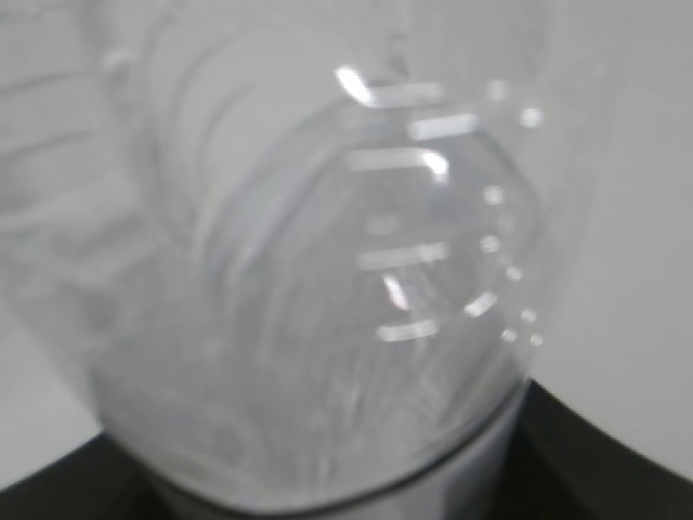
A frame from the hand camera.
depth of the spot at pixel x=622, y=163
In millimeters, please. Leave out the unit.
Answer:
296
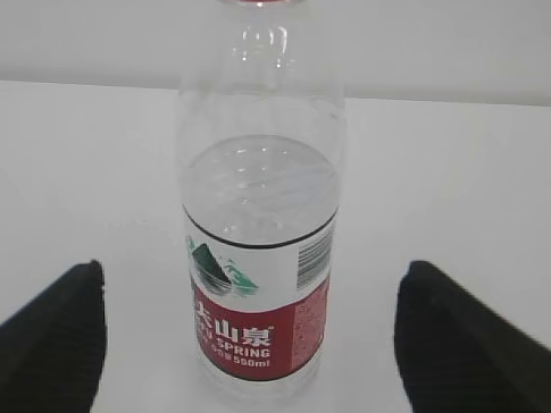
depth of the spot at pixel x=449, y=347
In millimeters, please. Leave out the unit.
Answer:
95
